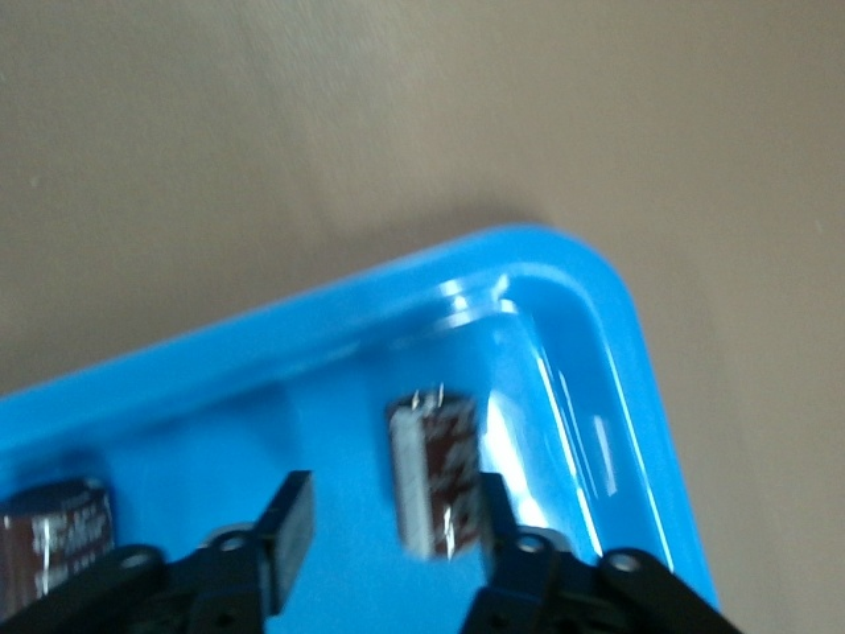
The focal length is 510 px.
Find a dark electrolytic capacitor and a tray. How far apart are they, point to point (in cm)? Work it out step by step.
Dark electrolytic capacitor: pixel (437, 476), depth ≈ 14.5 cm
Tray: pixel (580, 278), depth ≈ 14.6 cm
Difference in the image plane ≈ 6.9 cm
Depth difference = 14.6 − 14.5 = 0.1 cm
Total distance = √(difference in the image plane² + depth difference²) = √(6.9² + 0.1²) = 6.9 cm
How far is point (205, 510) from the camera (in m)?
0.172
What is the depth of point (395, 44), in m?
0.166
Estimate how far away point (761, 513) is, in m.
0.196
